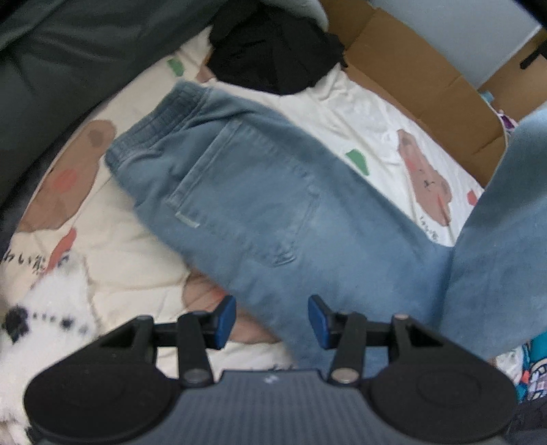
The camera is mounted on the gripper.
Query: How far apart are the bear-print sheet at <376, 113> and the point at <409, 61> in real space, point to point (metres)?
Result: about 0.252 m
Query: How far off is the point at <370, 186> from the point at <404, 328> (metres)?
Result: about 0.323 m
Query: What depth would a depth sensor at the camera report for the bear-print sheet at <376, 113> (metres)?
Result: about 0.492 m
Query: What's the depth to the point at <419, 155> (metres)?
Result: about 0.502 m
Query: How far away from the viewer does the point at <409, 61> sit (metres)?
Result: about 0.495 m
